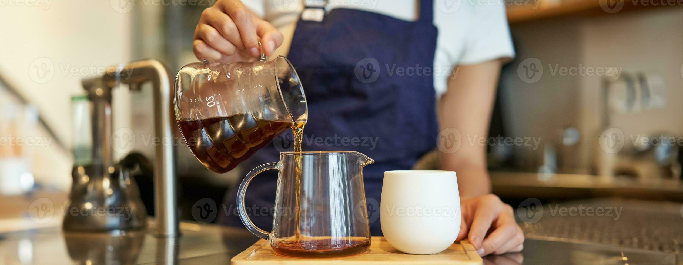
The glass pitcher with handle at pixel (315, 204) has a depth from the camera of 0.709 metres.
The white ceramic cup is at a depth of 0.710 metres.
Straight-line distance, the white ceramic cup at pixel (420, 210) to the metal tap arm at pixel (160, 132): 0.429 metres.
